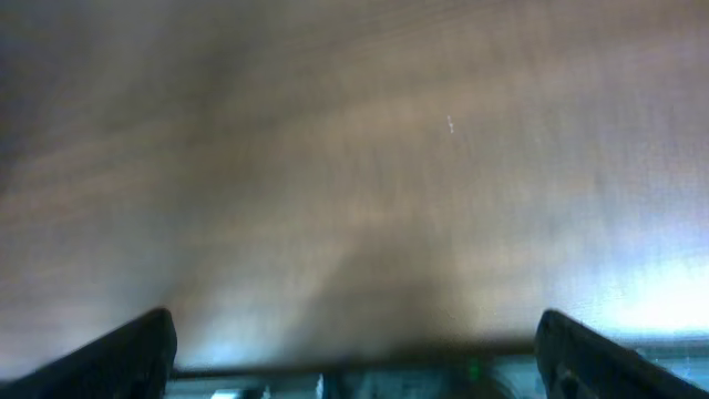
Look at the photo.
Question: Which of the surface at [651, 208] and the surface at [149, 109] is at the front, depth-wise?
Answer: The surface at [651, 208], I think.

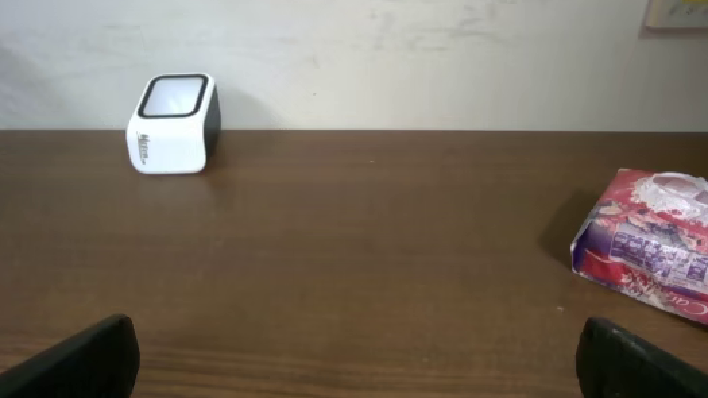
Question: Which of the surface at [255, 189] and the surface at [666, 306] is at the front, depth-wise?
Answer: The surface at [666, 306], I think.

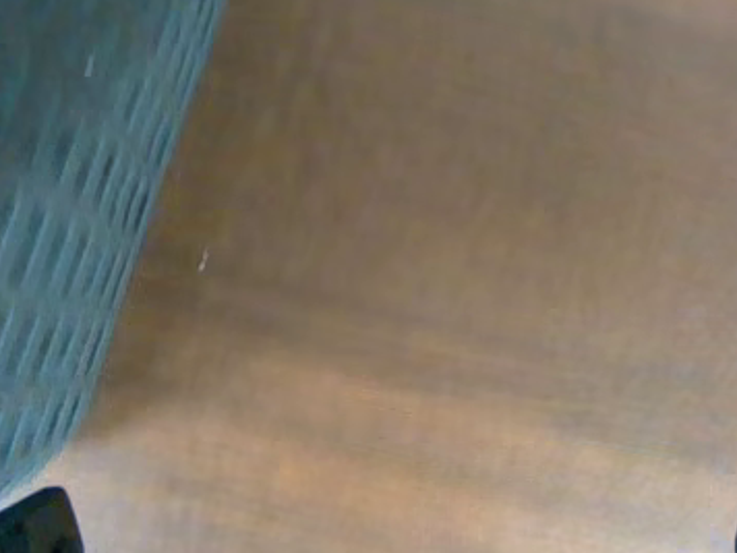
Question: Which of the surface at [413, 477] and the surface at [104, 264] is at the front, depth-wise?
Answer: The surface at [104, 264], I think.

